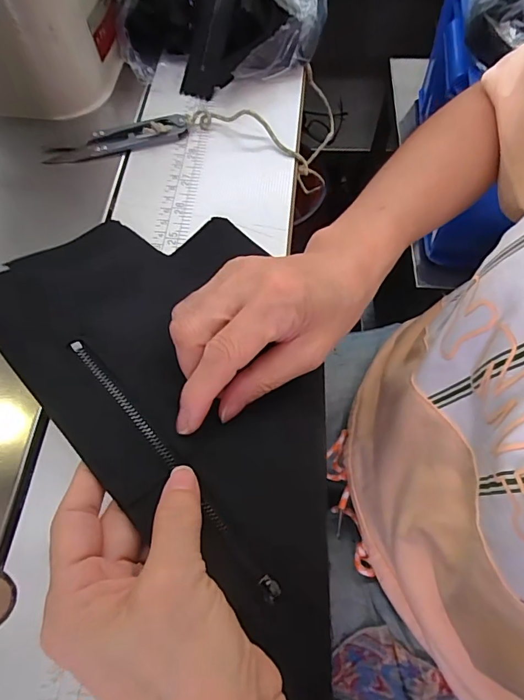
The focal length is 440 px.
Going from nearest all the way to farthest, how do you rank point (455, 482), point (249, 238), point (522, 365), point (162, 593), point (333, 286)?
point (162, 593) → point (522, 365) → point (333, 286) → point (455, 482) → point (249, 238)

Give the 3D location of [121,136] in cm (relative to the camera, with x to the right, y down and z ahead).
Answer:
(-10.1, -15.4, 31.8)

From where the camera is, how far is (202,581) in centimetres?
15.6

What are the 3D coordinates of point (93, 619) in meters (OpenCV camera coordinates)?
(-0.057, 0.091, 0.149)

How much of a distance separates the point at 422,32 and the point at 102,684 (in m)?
1.608

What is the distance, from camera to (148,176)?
311 mm

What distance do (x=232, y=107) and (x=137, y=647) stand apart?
0.347m

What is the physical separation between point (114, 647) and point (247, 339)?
120 millimetres

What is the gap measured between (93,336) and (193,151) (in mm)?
170

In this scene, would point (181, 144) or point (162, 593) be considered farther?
point (181, 144)

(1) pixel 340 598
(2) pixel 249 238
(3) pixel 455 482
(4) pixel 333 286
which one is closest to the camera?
(4) pixel 333 286

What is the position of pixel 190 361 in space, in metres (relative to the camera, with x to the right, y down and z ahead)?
(-0.034, 0.005, 0.206)

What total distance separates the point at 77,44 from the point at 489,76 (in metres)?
0.283

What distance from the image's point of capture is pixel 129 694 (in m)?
0.136

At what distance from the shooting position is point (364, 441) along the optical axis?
1.193 feet

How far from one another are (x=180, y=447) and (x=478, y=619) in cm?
17.4

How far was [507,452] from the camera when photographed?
0.184 metres

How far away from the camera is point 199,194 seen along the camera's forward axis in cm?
30.3

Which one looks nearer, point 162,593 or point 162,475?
point 162,593

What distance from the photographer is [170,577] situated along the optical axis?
152mm

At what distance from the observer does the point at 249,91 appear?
13.55 inches

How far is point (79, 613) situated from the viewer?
0.151 metres

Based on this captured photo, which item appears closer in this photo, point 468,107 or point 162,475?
point 162,475
